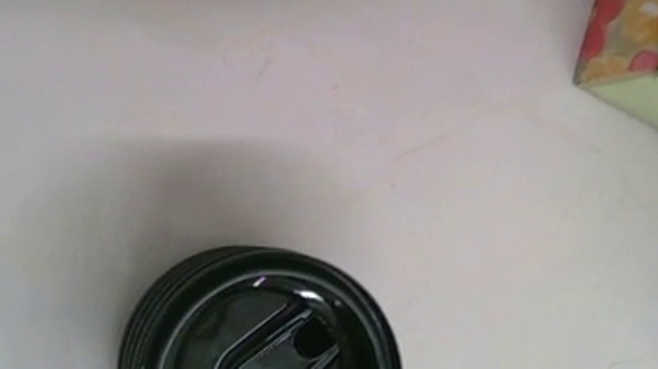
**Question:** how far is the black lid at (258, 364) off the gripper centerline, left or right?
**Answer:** Probably 2.1 cm to the left.

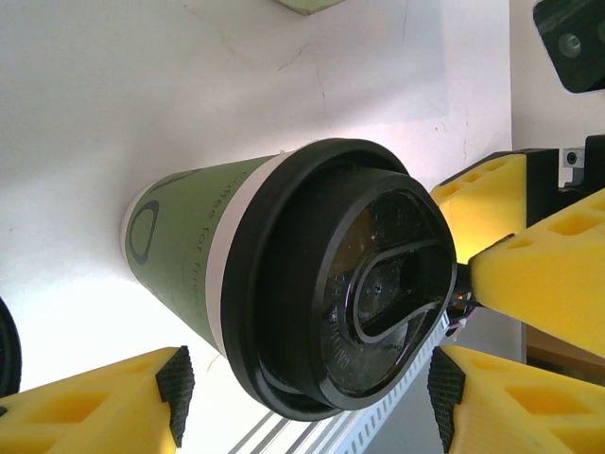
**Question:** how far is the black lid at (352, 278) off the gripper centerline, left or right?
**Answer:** Probably 1.1 cm to the right.

